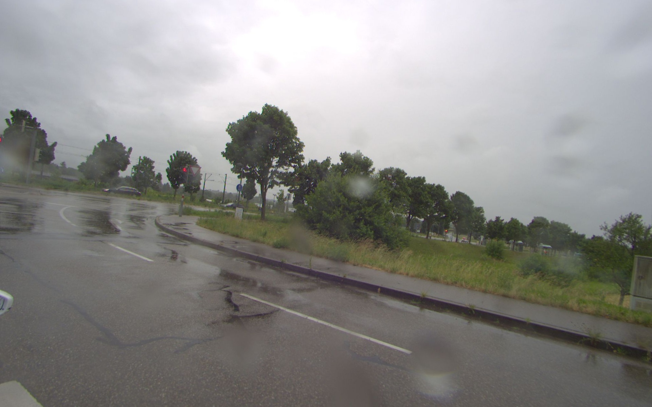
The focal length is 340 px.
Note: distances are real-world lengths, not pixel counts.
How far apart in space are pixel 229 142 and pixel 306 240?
54.0 ft

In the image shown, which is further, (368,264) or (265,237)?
(265,237)

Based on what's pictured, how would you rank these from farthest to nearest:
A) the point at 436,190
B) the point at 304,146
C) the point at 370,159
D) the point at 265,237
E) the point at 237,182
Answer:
the point at 436,190, the point at 370,159, the point at 304,146, the point at 237,182, the point at 265,237

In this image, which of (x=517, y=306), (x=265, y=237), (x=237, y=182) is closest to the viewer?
(x=517, y=306)

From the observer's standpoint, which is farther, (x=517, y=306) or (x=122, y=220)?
(x=122, y=220)

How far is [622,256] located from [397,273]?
3017 cm

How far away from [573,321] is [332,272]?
6.30 meters

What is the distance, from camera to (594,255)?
104 ft

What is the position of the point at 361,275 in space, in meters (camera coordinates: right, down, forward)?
(0.91, 1.61, 8.92)

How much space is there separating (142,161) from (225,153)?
53.0 meters

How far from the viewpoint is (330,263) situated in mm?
10521

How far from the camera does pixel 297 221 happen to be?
83.6 feet

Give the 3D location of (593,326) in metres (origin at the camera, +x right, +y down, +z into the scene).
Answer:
(5.18, 2.13, 6.53)

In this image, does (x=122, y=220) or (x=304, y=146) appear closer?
(x=122, y=220)

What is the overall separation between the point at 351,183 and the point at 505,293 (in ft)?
55.5

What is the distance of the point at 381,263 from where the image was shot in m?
10.9

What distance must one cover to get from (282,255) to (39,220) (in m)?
8.57

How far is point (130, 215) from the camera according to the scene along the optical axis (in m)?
20.1

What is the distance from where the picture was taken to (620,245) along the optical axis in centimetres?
2969

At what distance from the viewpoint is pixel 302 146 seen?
94.1 ft

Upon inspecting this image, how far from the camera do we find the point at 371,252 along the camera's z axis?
12616 mm

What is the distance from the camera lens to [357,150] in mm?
43340

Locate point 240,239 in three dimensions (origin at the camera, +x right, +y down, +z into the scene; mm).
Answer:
(-3538, 1050, 13707)
